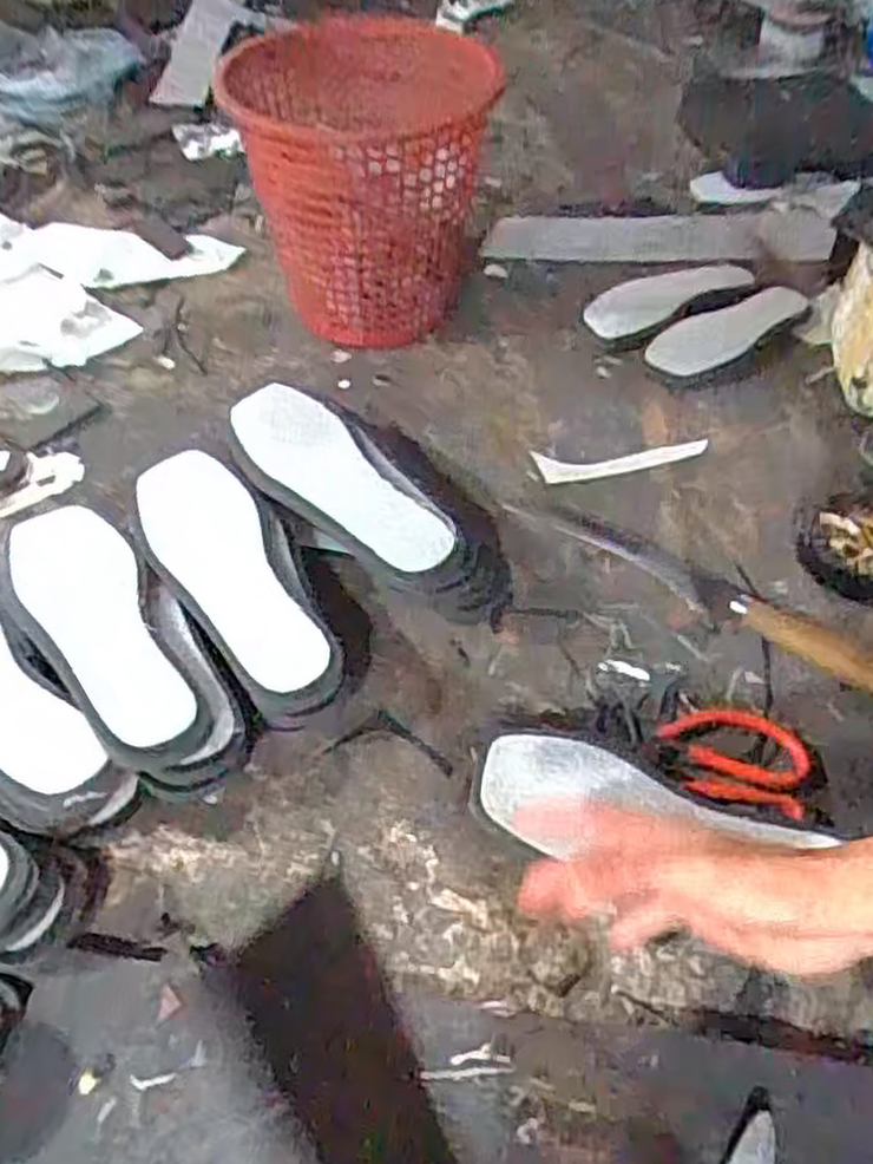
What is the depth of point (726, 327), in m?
0.938
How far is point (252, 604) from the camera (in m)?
0.652
